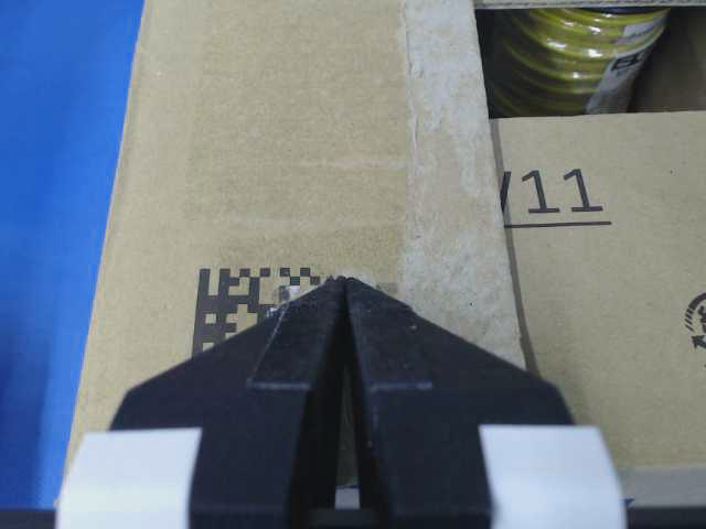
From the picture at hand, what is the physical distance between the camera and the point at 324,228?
6.97 inches

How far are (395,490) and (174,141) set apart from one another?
135 mm

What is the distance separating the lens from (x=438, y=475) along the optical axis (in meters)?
0.080

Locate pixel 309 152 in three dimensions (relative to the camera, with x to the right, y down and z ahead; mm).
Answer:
(-10, -32, 187)

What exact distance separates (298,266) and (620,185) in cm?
9.2

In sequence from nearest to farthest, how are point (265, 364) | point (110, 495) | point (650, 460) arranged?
1. point (110, 495)
2. point (265, 364)
3. point (650, 460)

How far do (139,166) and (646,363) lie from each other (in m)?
0.136

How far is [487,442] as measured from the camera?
0.082 m

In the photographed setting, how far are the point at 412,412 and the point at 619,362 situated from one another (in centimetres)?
10.0

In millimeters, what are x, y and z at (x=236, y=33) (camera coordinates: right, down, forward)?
(-32, -69, 206)

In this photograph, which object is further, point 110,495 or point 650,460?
point 650,460

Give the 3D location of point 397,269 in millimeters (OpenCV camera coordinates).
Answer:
(12, -1, 171)

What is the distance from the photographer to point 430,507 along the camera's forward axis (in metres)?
0.078

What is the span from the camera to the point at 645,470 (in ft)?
0.534

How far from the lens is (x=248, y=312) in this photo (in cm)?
16.7

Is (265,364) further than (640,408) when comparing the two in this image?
No

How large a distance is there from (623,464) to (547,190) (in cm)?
7.4

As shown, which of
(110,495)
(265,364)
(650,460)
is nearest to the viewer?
(110,495)

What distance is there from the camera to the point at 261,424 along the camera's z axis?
9.0 cm

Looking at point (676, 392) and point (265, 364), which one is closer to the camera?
point (265, 364)

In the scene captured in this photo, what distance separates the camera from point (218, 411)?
91 mm

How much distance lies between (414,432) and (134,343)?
0.095 m

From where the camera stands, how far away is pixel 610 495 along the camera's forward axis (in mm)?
79
